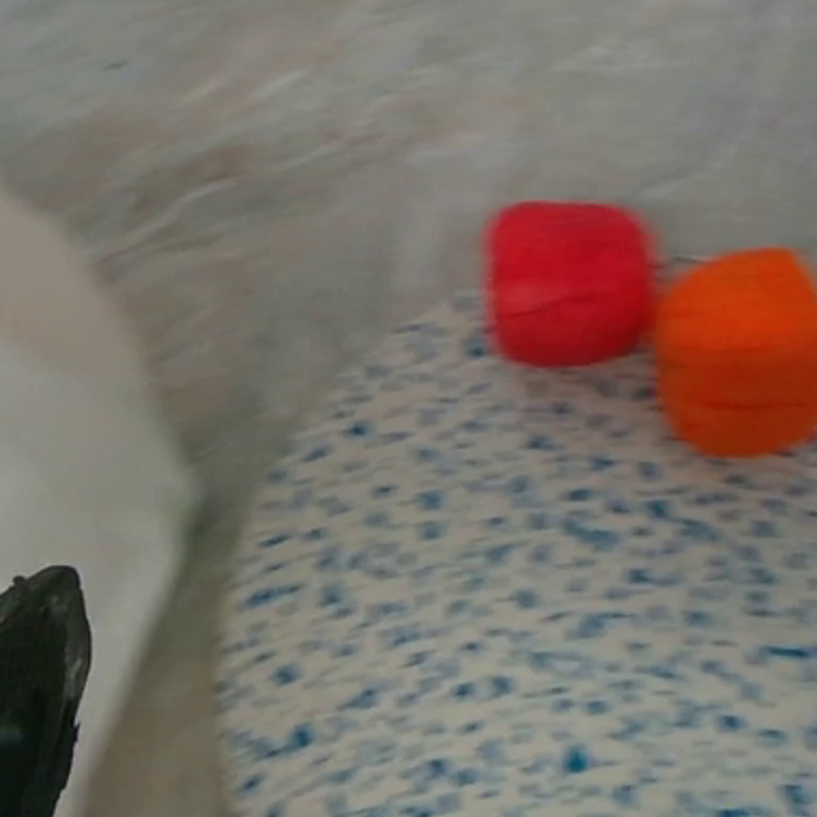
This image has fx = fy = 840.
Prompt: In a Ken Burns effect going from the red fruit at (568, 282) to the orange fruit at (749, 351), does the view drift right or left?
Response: Right

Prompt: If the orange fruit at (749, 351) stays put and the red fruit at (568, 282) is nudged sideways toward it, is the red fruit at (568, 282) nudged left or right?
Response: Right

